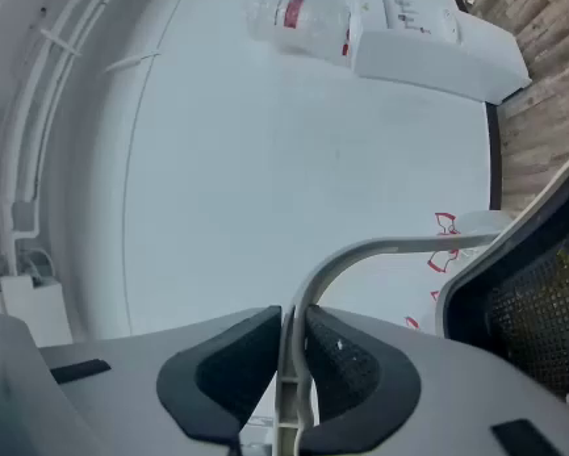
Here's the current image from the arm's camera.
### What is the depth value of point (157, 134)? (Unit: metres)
0.946 metres, roughly.

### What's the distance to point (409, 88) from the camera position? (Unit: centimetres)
Point (409, 88) sits about 71.7 centimetres away.

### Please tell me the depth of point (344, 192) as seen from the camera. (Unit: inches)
32.2 inches.

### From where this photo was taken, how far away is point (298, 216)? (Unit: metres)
That's 0.858 metres.

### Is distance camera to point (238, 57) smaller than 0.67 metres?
Nope.

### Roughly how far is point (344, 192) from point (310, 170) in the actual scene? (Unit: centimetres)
The distance is about 17.7 centimetres.

